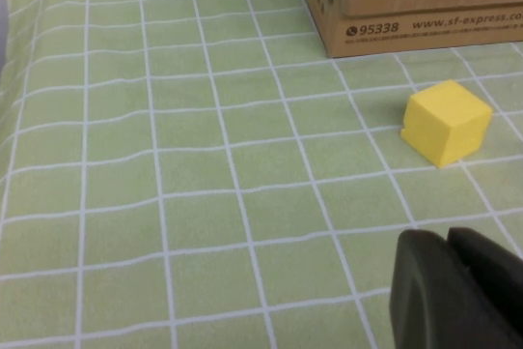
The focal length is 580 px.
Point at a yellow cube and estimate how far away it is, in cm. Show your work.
Location: (446, 119)
Edges: (410, 97), (478, 147)
Size in pixels = √((478 − 410)² + (147 − 97)²) = 84 px
Physical size ≈ 5.7 cm
Distance from the camera = focal length × physical size / size in pixels = 580 × 5.7 / 84 = 39.4 cm
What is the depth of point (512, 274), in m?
0.09
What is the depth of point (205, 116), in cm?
42.3
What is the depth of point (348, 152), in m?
0.39
